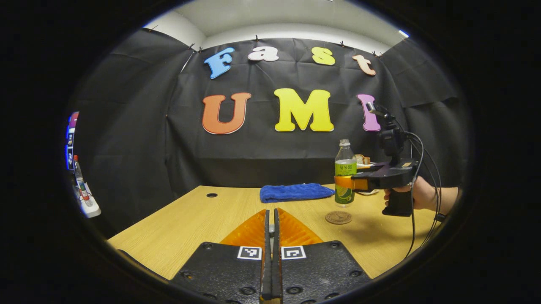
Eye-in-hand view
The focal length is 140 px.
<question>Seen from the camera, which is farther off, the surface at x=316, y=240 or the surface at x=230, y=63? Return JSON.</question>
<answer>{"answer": "surface at x=230, y=63"}</answer>
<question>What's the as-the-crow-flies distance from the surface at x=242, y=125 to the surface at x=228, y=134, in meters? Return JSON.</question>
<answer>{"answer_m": 0.096}</answer>
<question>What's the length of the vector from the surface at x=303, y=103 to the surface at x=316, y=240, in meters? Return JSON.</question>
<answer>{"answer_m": 0.741}</answer>
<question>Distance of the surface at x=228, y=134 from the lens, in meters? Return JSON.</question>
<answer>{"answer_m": 0.699}</answer>
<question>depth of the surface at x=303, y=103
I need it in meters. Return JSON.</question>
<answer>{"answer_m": 0.686}</answer>
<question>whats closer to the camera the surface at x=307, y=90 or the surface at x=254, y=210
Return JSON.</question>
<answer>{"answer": "surface at x=254, y=210"}</answer>
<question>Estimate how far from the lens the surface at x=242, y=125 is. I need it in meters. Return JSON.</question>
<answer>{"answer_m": 0.701}</answer>
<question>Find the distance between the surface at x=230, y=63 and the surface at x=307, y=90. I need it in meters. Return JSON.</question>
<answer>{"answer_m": 0.580}</answer>
